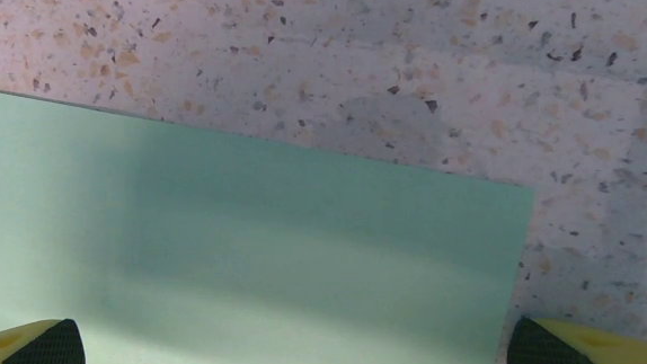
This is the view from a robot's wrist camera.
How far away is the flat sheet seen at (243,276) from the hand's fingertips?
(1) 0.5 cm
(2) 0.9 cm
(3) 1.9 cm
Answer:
(3) 1.9 cm
